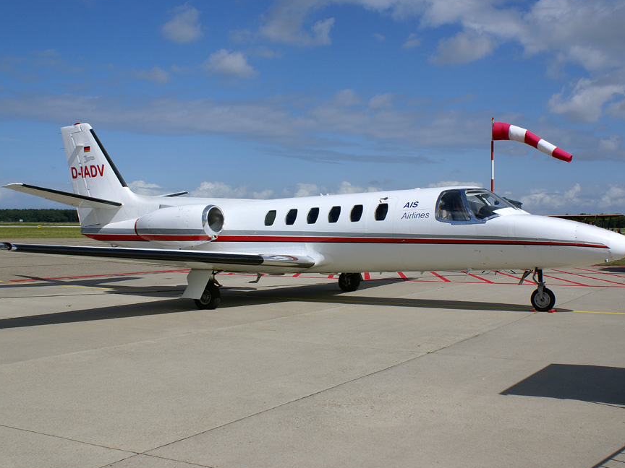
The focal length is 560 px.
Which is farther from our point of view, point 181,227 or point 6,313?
point 181,227

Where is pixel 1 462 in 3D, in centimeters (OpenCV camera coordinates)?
(-213, 157, 375)

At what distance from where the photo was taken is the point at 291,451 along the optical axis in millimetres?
3968

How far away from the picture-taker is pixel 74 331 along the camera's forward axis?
918cm

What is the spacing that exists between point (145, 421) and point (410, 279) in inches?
585

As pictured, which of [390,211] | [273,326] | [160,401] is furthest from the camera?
[390,211]

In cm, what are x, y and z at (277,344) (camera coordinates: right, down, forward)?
(-50, 159, 793)

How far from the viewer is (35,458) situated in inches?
150

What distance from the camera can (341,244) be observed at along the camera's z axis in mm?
12640

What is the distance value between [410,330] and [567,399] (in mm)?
3879

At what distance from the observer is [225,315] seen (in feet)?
36.5

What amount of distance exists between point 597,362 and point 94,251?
27.2 feet

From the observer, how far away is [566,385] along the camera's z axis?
18.7 ft

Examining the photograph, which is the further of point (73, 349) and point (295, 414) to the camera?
point (73, 349)

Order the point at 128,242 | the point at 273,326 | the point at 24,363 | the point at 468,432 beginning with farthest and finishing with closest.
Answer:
the point at 128,242 → the point at 273,326 → the point at 24,363 → the point at 468,432

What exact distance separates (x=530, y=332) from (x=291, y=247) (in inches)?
245

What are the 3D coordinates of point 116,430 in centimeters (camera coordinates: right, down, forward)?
(-157, 158, 440)

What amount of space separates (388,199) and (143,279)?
11.0 meters

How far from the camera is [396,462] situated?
12.4 ft

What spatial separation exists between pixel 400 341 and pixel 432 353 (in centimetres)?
90

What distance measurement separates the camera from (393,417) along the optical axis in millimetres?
4745

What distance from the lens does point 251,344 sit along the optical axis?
793 cm

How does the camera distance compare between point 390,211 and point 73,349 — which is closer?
point 73,349
